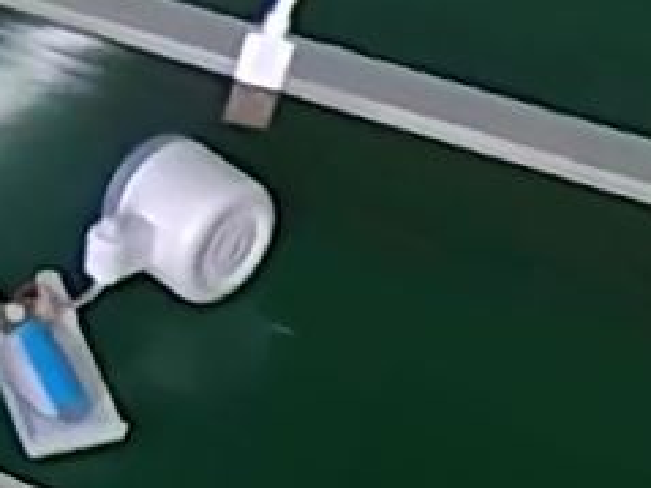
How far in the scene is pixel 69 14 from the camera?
1.044 meters

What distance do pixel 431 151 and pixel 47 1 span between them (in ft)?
1.158

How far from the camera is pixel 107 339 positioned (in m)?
0.723

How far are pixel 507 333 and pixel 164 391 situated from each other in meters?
0.166

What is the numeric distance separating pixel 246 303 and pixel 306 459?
7.9cm

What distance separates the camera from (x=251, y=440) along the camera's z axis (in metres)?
0.764

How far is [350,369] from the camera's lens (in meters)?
0.779

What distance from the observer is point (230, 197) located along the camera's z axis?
0.734m

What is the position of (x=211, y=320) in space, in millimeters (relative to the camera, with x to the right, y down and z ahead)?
(-49, 33, 747)

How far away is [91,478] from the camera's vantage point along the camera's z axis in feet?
2.409

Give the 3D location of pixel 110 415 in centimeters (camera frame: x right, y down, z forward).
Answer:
(-8.5, 6.8, 68.1)

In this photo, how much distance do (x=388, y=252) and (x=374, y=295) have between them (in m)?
0.020

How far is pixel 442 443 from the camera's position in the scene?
80.2 centimetres

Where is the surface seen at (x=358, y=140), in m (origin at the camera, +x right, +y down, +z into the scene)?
(0.014, -0.045, 0.757)

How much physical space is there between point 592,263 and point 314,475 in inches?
6.34

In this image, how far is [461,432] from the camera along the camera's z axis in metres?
0.804

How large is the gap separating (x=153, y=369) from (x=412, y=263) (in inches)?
5.06

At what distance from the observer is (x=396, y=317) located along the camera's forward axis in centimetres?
78.3
